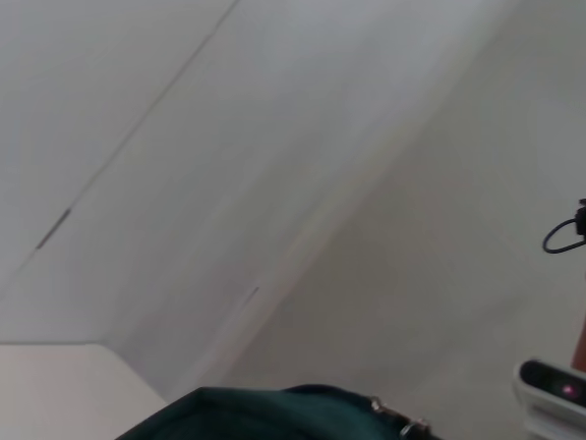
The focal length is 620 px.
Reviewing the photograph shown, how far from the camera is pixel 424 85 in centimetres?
130.6

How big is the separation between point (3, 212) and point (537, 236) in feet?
4.550

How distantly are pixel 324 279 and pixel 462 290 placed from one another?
0.343 meters

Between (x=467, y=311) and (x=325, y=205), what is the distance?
0.541 metres

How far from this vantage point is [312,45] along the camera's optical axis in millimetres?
700

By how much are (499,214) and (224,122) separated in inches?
44.00

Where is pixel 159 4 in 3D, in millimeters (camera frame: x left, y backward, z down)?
(95, -441, -154)

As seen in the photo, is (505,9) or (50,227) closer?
(50,227)

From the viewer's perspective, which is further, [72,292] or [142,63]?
[72,292]

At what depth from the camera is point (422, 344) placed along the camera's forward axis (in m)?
1.548

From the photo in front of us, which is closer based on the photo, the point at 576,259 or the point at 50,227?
the point at 50,227

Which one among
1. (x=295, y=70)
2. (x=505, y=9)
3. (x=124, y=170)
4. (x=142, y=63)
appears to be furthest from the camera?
(x=505, y=9)

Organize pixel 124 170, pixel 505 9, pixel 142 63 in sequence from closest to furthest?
1. pixel 142 63
2. pixel 124 170
3. pixel 505 9

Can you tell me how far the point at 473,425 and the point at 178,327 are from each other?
88.0 cm

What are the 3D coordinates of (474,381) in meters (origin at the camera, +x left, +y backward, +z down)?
(-0.437, -1.523, 0.389)

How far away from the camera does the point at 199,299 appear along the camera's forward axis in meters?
0.953

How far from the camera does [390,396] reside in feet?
5.027

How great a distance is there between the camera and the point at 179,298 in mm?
867

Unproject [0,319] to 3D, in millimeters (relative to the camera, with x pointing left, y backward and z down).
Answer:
(250, -527, 85)

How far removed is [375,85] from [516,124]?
758 mm

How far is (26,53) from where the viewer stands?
0.370 m

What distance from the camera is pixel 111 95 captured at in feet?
1.508

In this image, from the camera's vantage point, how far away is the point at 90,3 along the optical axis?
38.7 centimetres
